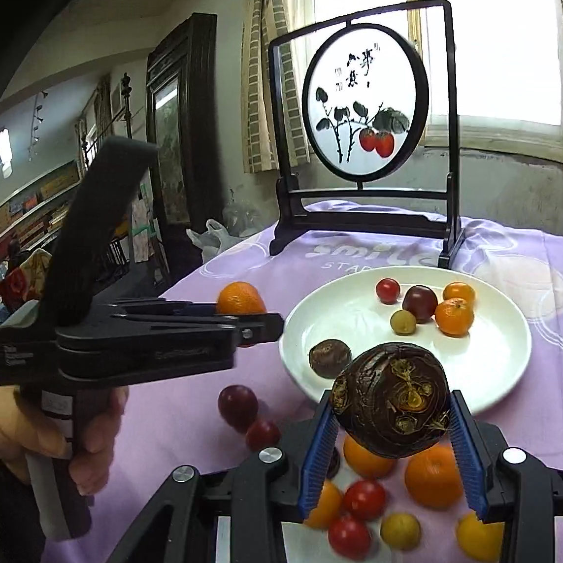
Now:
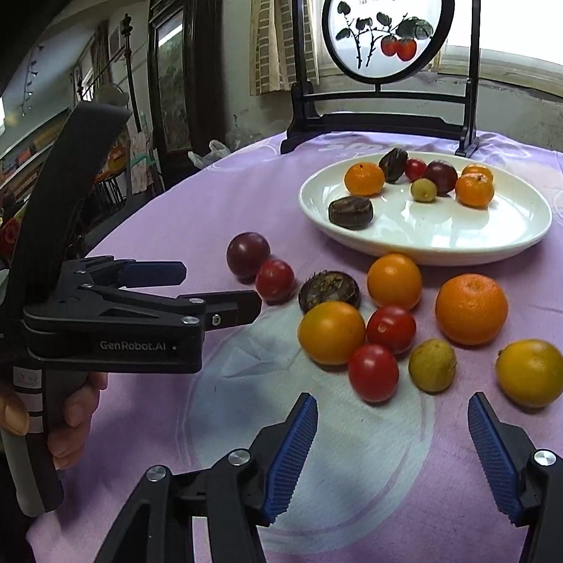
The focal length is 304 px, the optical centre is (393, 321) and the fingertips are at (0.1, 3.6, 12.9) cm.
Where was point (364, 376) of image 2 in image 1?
[340, 546]
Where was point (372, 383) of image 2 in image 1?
[349, 547]
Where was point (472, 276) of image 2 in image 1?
[437, 453]
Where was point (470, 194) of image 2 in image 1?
[449, 323]
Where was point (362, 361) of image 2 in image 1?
[338, 534]
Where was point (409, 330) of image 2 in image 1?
[380, 501]
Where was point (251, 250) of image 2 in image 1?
[240, 404]
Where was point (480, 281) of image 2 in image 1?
[444, 458]
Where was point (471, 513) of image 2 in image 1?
out of view
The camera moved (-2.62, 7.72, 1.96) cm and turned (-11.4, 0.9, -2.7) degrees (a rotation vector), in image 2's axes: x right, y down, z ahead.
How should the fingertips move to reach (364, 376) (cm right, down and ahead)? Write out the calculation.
In image 1: (340, 546)
Lens distortion: too large to triangulate
Estimated depth ≈ 15.2 cm
Right of the camera = (x − centre x) × depth ÷ focal length = (364 − 393) × 15.2 ÷ 304 = -1.4 cm
Down from the camera = (y − centre y) × depth ÷ focal length = (376 − 321) × 15.2 ÷ 304 = 2.8 cm
Offset = (right, down, depth) − fingertips = (-1.4, 2.8, 15.2) − (0.1, 3.6, 12.9) = (-1.5, -0.8, 2.3) cm
Between the fingers? no
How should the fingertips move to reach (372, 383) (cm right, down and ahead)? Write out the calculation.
In image 1: (349, 547)
Lens distortion: too large to triangulate
Estimated depth ≈ 15.1 cm
Right of the camera = (x − centre x) × depth ÷ focal length = (372 − 393) × 15.1 ÷ 304 = -1.0 cm
Down from the camera = (y − centre y) × depth ÷ focal length = (383 − 321) × 15.1 ÷ 304 = 3.1 cm
Offset = (right, down, depth) − fingertips = (-1.0, 3.1, 15.1) − (0.1, 3.6, 12.9) = (-1.1, -0.5, 2.2) cm
Between the fingers? no
